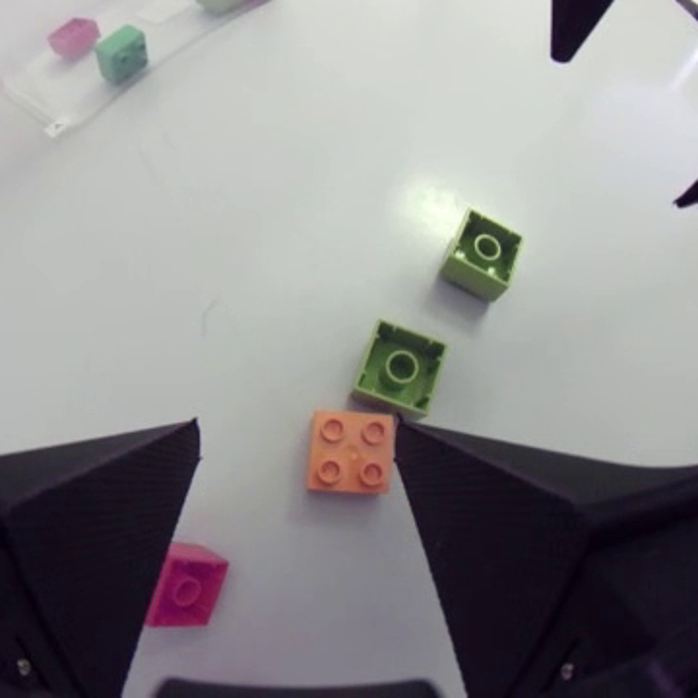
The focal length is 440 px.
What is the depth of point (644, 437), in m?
0.175
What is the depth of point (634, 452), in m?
0.173
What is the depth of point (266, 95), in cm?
25.6
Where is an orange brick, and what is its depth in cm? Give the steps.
Pixel: (351, 454)
Edges: (348, 494), (352, 412)
Size in pixels = √((352 − 348)² + (494 − 412)²) = 82 px
Physical size ≈ 3.2 cm
Distance from the camera = focal length × physical size ÷ size in pixels = 440 × 3.2 ÷ 82 = 17.2 cm
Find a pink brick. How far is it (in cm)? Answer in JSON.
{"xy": [189, 586], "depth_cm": 14.1}
